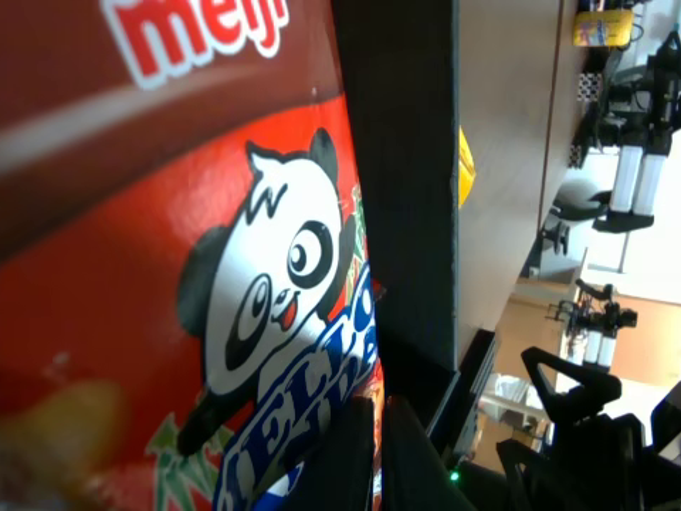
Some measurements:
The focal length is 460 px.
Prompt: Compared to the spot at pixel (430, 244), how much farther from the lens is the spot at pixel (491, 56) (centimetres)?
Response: By about 25.0 cm.

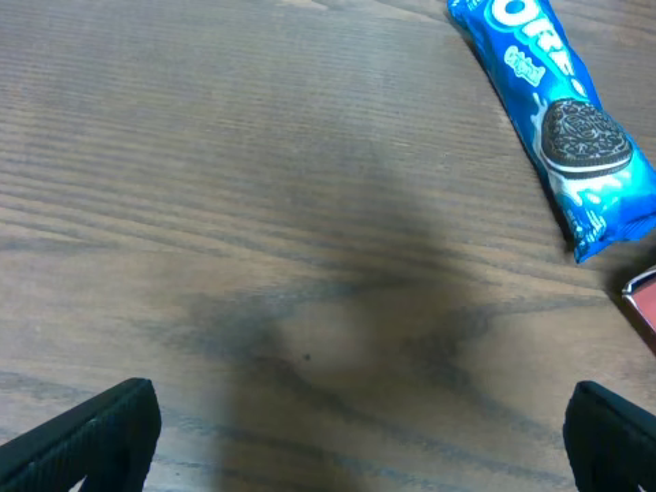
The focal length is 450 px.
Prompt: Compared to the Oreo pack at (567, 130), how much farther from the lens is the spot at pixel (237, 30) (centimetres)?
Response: By about 7.6 cm.

